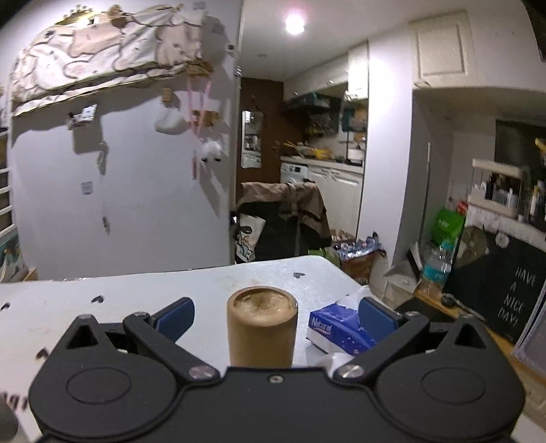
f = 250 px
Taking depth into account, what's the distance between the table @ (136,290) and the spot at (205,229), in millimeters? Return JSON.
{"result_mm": 705}
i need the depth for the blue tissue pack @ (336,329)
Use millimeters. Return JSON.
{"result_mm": 288}
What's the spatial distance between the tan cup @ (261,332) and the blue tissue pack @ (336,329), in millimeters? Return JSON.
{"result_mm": 122}
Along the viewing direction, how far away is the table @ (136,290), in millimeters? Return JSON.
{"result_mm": 426}
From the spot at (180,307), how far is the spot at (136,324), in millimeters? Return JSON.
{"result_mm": 34}
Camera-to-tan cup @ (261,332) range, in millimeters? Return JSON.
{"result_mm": 206}
